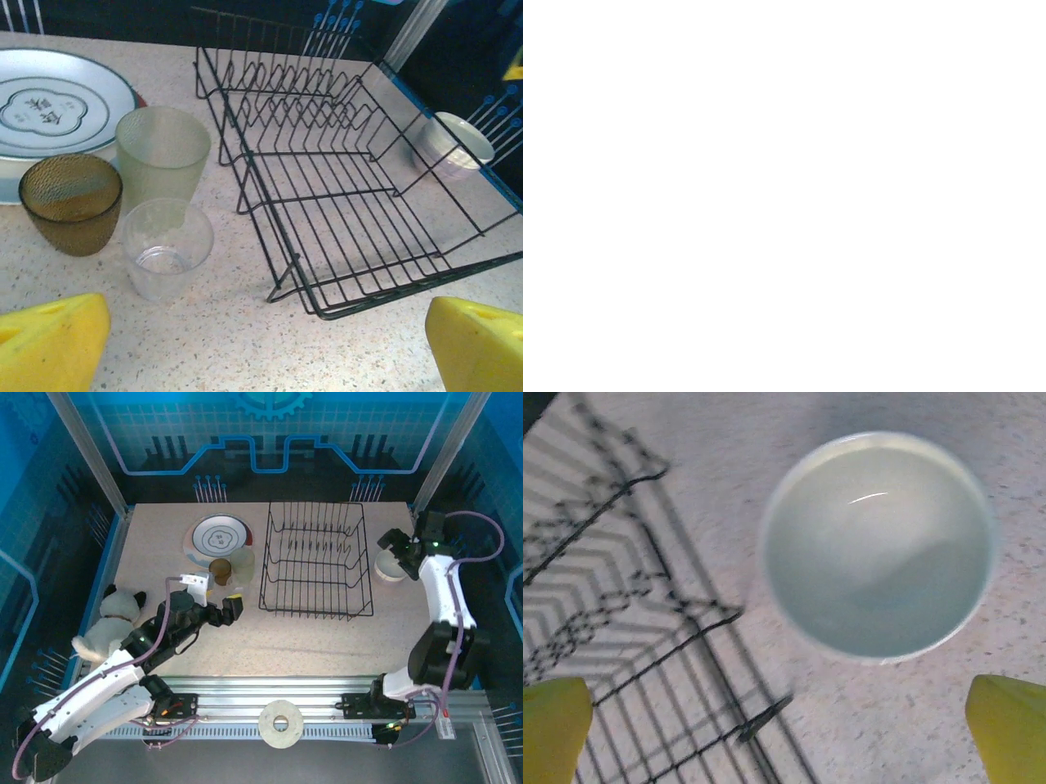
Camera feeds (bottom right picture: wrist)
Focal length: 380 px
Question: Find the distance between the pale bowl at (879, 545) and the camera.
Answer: Roughly 0.269 m.

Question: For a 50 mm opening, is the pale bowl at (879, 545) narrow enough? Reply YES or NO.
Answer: NO.

